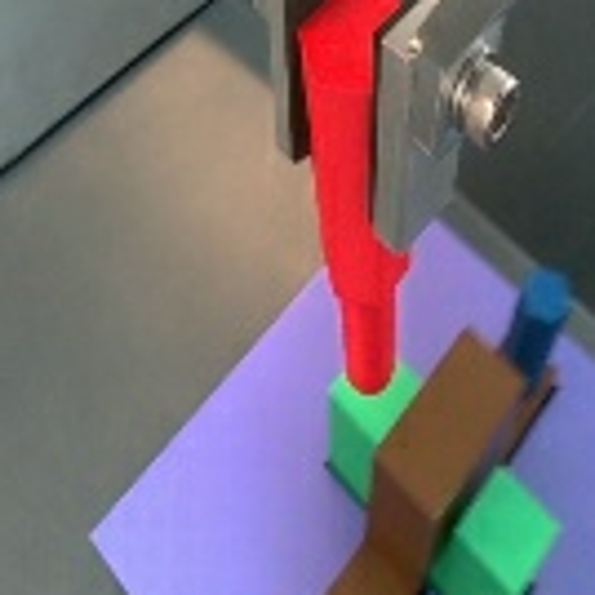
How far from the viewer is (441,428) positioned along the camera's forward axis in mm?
264

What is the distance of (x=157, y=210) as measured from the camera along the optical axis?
1.592 ft

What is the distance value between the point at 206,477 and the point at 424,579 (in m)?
0.113

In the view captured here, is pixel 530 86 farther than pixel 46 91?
No

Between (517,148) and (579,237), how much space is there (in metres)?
0.056

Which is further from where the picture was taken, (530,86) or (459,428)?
(530,86)

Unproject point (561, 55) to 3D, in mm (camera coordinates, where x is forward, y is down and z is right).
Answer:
(376, -100, 146)

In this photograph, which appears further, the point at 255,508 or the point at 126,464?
the point at 126,464

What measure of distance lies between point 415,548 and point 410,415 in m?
0.044

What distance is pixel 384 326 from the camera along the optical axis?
0.192 meters

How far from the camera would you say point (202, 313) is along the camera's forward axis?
1.471ft

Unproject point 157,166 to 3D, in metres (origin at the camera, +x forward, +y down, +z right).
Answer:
(0.503, -0.071, -0.100)

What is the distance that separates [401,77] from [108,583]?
1.044 ft

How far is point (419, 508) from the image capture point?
253mm

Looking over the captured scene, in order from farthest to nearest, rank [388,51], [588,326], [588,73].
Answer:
1. [588,326]
2. [588,73]
3. [388,51]

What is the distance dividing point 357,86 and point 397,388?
7.09 inches

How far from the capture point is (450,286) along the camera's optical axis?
15.17 inches

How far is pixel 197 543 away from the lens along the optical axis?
32.9 centimetres

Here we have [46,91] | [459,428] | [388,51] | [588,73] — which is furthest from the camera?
[46,91]

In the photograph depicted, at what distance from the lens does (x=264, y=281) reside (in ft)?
1.499

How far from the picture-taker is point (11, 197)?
0.495 meters

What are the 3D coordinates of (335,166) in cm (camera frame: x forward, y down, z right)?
(15.1, -2.1, 0.8)

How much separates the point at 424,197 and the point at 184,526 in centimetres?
22.7
